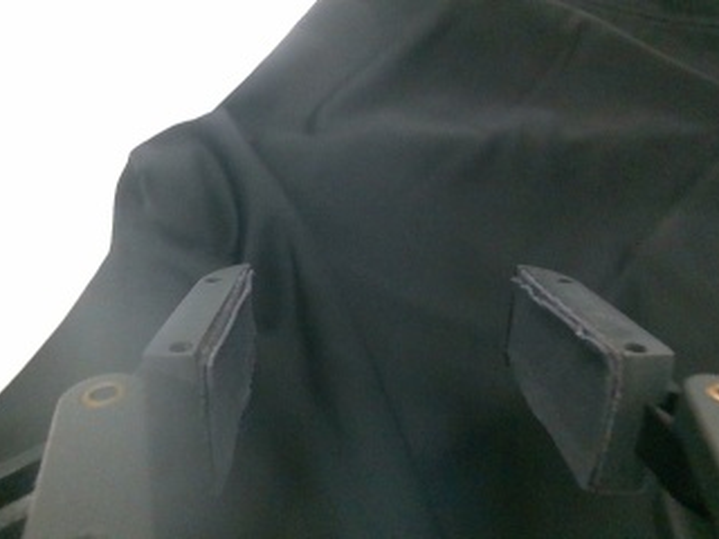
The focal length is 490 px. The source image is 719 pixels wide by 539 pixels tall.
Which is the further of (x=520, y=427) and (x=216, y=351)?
(x=520, y=427)

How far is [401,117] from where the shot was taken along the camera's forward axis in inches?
7.82

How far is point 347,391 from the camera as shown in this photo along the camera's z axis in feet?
0.475

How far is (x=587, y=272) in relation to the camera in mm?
172

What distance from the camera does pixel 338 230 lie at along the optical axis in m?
0.177

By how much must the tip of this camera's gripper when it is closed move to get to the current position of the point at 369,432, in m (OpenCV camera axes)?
(-0.001, 0.037, 0.023)

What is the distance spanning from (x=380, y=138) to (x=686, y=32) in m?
0.154

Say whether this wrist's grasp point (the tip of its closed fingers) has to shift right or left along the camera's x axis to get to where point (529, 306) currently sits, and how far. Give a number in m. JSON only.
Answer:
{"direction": "right", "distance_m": 0.029}

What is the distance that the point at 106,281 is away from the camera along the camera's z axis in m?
0.162

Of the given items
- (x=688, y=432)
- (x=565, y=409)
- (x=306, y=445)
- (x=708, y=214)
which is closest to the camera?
(x=688, y=432)

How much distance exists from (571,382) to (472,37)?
18.3 centimetres

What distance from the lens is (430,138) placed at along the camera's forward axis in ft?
0.619

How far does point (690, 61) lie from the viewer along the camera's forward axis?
0.215 m

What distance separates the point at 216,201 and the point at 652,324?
0.517ft

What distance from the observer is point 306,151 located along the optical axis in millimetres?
189

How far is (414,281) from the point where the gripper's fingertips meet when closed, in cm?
5.8

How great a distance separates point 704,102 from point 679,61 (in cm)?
2.5

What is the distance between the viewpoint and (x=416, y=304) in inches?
6.51

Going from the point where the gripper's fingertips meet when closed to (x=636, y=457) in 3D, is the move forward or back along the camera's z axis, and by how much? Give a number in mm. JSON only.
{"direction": "back", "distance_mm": 38}

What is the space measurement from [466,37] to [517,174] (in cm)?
7.6

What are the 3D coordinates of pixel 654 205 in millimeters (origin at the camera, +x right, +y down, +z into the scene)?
(107, -23, 182)

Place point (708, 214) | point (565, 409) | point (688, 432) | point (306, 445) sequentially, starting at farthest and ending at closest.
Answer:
point (708, 214)
point (306, 445)
point (565, 409)
point (688, 432)

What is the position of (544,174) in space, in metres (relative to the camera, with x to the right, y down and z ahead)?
(0.069, -0.036, 0.185)

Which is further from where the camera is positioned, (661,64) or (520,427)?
(661,64)

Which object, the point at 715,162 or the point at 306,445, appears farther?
the point at 715,162

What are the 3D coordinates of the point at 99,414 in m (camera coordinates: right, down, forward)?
(-0.033, 0.019, 0.061)

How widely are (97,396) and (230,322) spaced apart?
24mm
